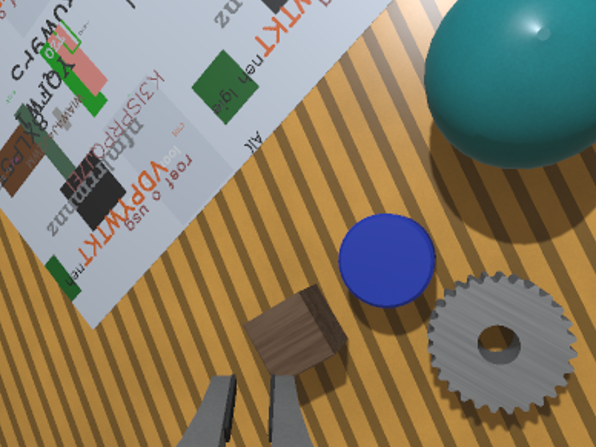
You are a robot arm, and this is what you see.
camera proximity the ball seen at <535, 63> vs the cylinder seen at <387, 260> - The ball
distance between the cube seen at <297, 334> and the ball seen at <535, 63> - 4 inches
further back: the point at <300, 102> or the gear seen at <512, 364> - The point at <300, 102>
